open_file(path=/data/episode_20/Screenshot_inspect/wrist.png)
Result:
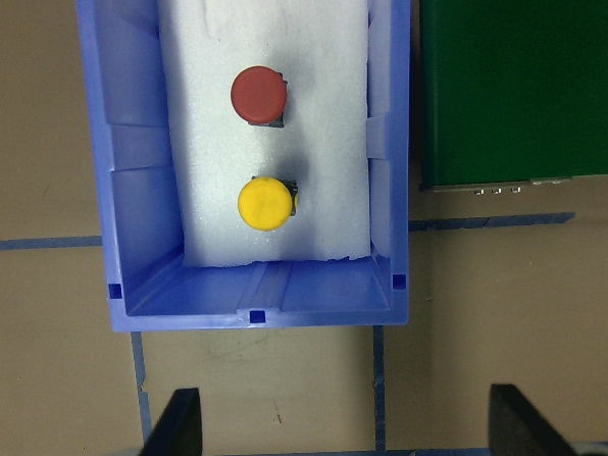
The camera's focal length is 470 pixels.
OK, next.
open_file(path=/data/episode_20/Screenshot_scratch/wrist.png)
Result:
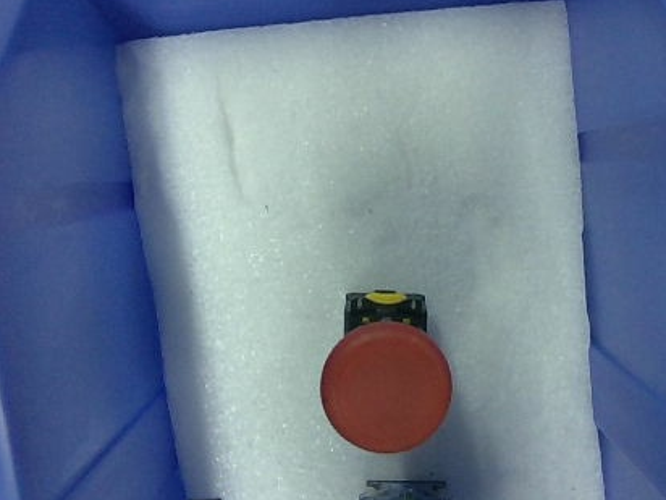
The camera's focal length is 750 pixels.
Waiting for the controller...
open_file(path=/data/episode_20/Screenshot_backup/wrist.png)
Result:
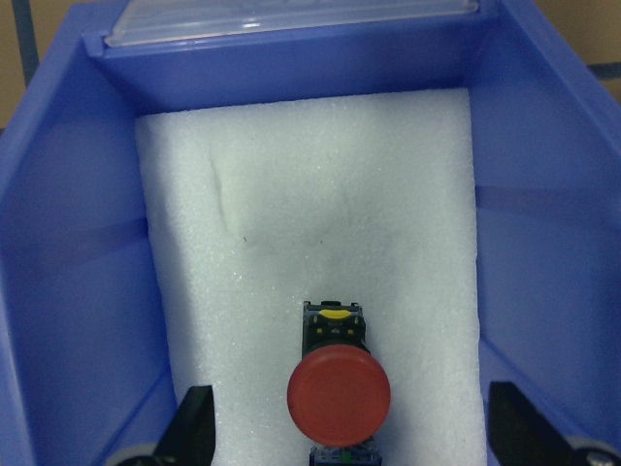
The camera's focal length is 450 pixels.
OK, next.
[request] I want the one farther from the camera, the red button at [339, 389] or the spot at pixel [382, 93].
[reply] The spot at pixel [382, 93].
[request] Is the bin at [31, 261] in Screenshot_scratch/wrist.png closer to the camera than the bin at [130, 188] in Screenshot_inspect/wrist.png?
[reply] Yes.
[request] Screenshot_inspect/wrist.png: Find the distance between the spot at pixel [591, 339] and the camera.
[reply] Approx. 46 cm.
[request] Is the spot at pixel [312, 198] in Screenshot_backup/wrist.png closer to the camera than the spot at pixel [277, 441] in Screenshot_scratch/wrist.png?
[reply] Yes.
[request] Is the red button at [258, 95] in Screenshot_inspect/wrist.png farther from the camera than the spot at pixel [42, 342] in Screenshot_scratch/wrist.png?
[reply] Yes.
